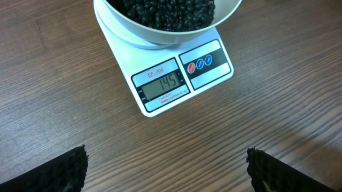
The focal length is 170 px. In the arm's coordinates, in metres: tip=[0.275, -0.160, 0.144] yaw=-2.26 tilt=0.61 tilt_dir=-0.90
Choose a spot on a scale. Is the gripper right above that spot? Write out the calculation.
Scale: pixel (214, 72)
Where the gripper would land: (155, 134)
Error right in the image ≈ 0.084 m
Error up in the image ≈ 0.091 m
Image right, in the arm's axes = (cos(yaw), sin(yaw)) = (cos(-2.26), sin(-2.26)) = (-0.636, -0.772)
Image up, in the arm's axes = (-sin(yaw), cos(yaw)) = (0.772, -0.636)
Move = error right · image right + error up · image up = 0.084 · (-0.636, -0.772) + 0.091 · (0.772, -0.636) = (0.017, -0.123) m
New position = tip + move = (0.275, -0.160) + (0.017, -0.123) = (0.292, -0.283) m
Length of the move = √(0.017² + (-0.123)²) = 0.124 m
Lined up (within 0.02 m)? 0.124 ≥ 0.02, so no
